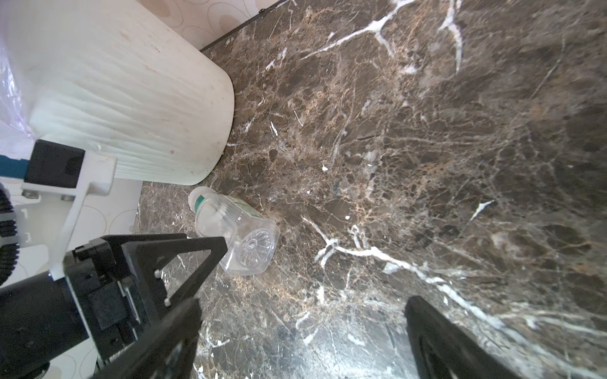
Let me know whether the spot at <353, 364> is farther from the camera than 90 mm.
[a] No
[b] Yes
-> [b] Yes
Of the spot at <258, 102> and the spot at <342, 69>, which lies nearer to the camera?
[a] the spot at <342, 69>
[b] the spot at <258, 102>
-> [a] the spot at <342, 69>
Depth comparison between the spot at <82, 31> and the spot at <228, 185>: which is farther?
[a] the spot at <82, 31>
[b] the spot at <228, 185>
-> [b] the spot at <228, 185>
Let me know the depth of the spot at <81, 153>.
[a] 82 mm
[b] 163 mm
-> [b] 163 mm
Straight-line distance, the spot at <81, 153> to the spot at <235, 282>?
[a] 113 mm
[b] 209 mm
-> [b] 209 mm
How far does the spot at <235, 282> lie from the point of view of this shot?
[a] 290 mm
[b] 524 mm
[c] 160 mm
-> [a] 290 mm
